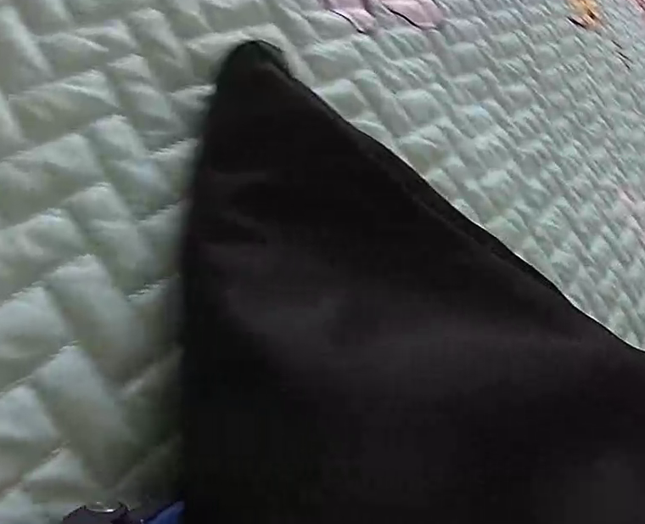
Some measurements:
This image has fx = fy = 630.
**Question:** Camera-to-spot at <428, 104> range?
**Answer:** 26.5 centimeters

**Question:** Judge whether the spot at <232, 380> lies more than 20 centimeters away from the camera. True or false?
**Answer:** false

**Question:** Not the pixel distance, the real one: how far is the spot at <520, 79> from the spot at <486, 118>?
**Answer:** 6.7 centimeters

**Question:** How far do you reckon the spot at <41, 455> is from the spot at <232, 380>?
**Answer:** 4.6 centimeters

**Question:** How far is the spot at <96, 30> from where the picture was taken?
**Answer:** 17.3 centimeters

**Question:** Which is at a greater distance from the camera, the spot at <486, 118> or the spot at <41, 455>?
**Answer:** the spot at <486, 118>

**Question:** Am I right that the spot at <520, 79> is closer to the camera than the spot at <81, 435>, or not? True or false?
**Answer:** false

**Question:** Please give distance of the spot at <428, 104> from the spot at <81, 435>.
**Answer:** 19.7 centimeters

